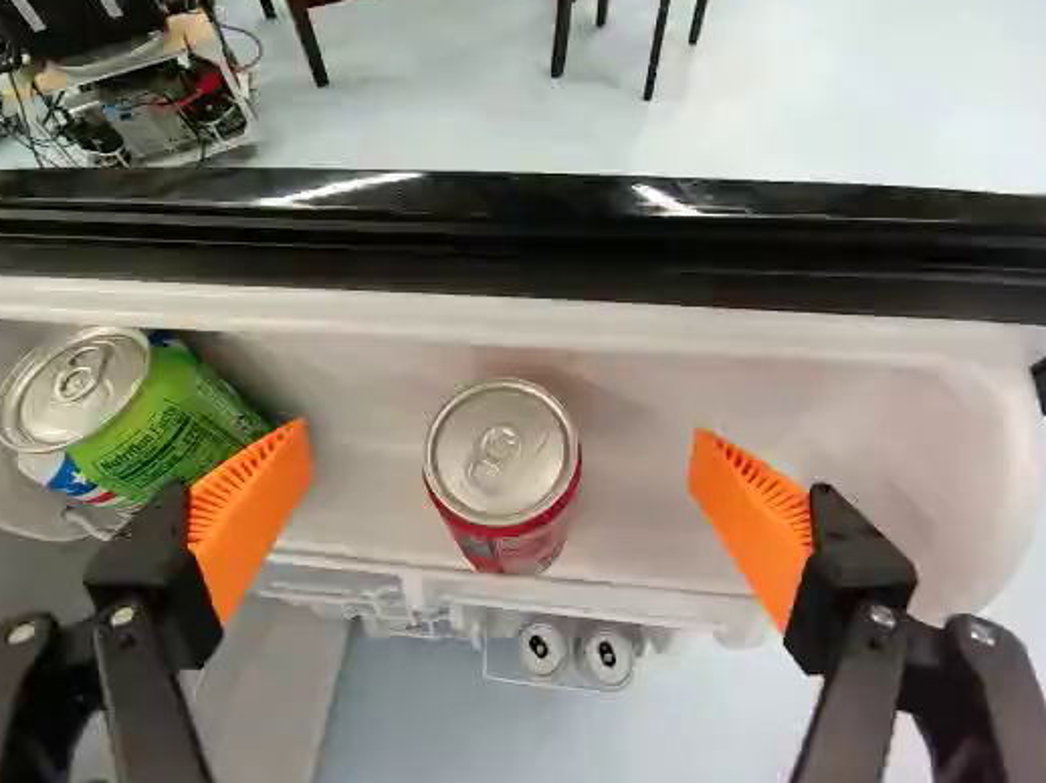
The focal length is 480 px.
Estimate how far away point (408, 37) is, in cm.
193.9
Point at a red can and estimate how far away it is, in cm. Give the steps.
Location: (501, 451)
Edges: (425, 477), (578, 477)
Size in pixels = 578 - 425 = 153 px
Actual size: about 5.6 cm
Distance from the camera = focal length * actual size / size in pixels = 480 * 5.6 / 153 = 17.6 cm
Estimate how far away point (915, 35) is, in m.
1.777
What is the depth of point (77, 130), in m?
1.314
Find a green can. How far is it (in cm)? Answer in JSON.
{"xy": [144, 416], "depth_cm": 18.3}
